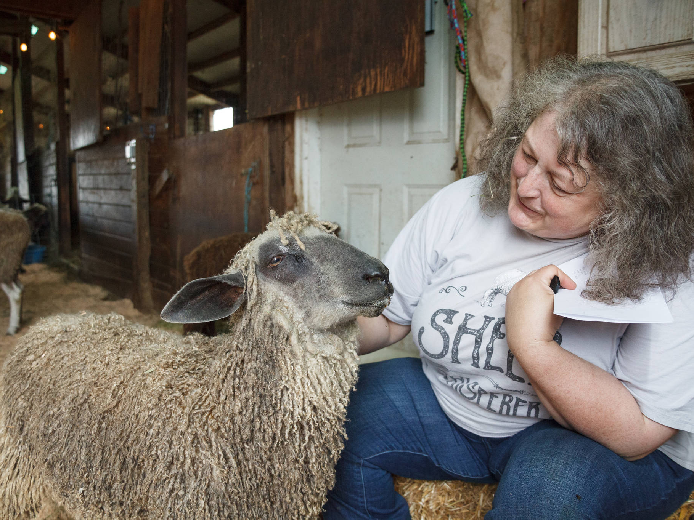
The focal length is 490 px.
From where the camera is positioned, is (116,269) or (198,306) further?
(116,269)

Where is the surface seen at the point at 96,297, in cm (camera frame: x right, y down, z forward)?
(-351, 53, 682)

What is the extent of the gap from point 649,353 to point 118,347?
5.48 feet

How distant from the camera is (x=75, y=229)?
1130 cm

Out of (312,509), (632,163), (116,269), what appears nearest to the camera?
(632,163)

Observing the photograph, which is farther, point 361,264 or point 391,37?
point 391,37

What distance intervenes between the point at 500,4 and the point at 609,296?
1.69 m

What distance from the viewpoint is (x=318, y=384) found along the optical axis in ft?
4.67

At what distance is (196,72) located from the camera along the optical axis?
948cm

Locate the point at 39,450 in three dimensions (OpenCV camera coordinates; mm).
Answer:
(-1090, 677, 1726)

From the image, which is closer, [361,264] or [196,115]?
[361,264]

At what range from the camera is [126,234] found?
6478 mm

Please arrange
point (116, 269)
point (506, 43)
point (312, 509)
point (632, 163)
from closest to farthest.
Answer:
point (632, 163), point (312, 509), point (506, 43), point (116, 269)

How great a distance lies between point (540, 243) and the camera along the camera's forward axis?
4.90 ft

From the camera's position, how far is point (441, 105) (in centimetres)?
314

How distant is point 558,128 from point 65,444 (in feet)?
6.00

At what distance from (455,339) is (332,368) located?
39 cm

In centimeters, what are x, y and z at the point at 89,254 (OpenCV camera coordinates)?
(-414, -9, 782)

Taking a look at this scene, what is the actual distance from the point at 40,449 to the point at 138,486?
515 mm

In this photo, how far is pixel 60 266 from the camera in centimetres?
909

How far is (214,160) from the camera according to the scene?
477 centimetres

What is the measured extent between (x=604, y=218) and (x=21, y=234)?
607 centimetres

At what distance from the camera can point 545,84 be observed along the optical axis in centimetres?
141
